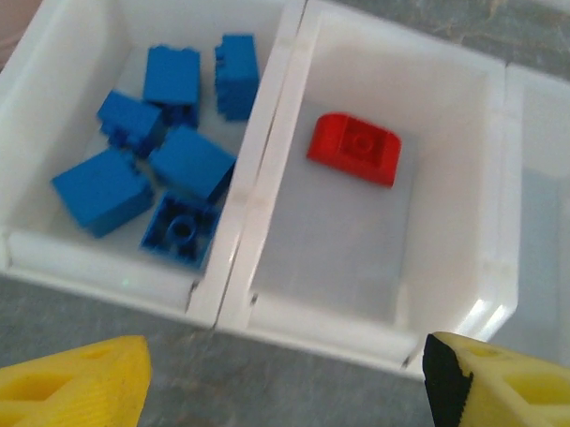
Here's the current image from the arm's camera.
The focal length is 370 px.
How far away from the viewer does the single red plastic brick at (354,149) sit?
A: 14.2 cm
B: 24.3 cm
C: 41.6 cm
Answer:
B
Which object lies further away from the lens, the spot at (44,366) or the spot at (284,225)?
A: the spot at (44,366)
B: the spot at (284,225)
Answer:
B
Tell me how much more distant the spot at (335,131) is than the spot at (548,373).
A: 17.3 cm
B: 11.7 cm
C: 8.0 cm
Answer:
A
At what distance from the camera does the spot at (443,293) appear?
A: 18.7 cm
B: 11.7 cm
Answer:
A
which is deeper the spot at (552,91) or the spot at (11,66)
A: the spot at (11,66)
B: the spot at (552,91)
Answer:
B
